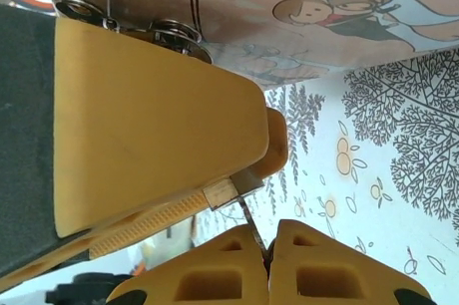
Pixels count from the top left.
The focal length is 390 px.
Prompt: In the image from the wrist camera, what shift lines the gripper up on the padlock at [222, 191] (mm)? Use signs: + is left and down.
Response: [10, -20]

